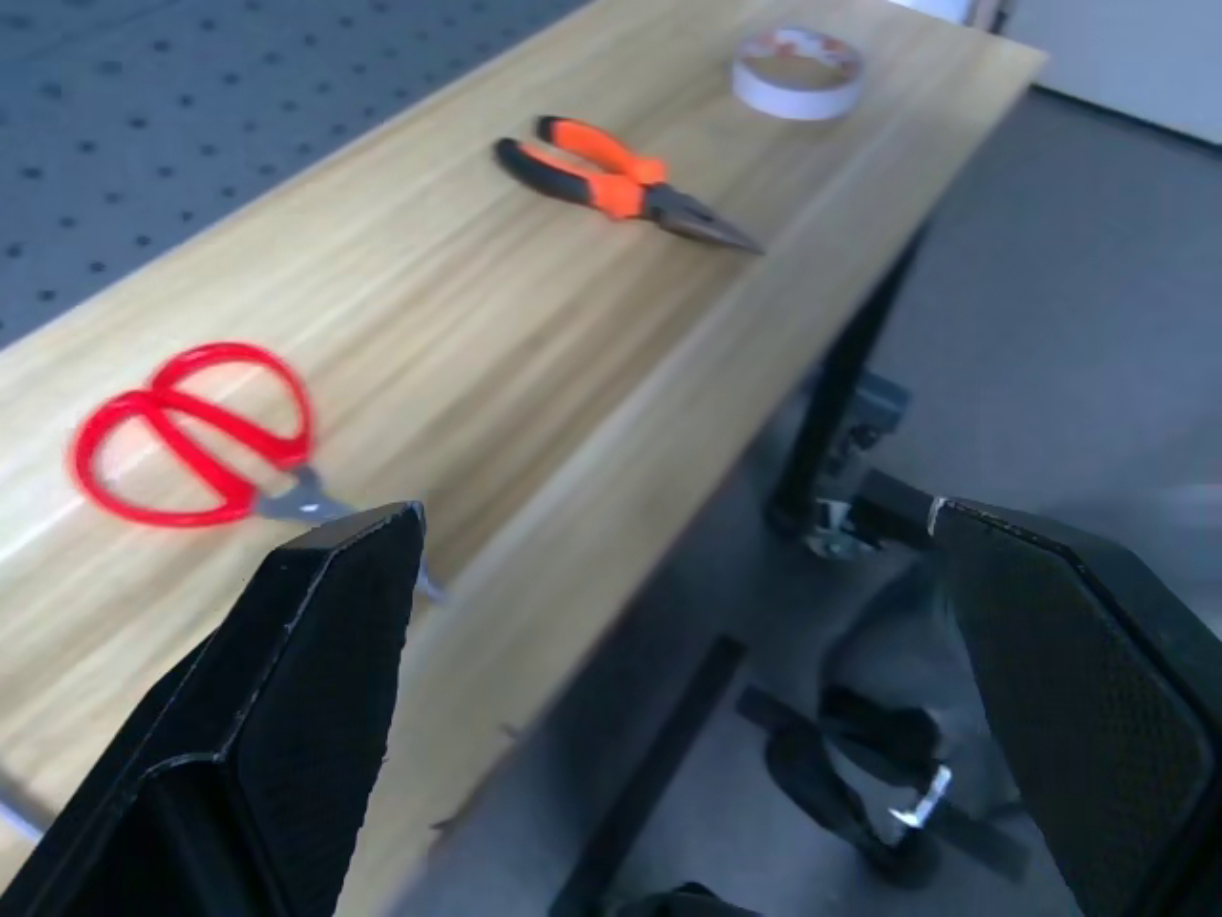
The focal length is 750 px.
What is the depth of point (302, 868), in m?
0.067
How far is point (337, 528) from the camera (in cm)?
8.8
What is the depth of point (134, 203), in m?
0.348
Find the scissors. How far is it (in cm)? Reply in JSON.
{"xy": [155, 402], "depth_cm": 31.3}
